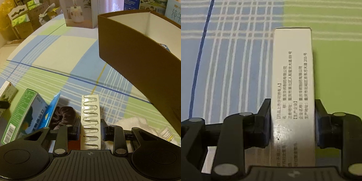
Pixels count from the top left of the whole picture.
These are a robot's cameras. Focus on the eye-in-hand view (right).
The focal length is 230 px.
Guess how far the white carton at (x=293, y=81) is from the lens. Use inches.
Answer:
5.4 inches.
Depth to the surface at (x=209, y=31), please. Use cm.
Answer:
20.2 centimeters.
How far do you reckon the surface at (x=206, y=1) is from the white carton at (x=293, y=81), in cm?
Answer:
13.5 centimeters.
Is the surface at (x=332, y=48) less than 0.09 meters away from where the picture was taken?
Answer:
No.
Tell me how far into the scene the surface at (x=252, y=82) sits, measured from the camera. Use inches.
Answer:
7.3 inches.
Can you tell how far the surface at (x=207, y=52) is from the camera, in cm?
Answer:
19.7 centimeters.
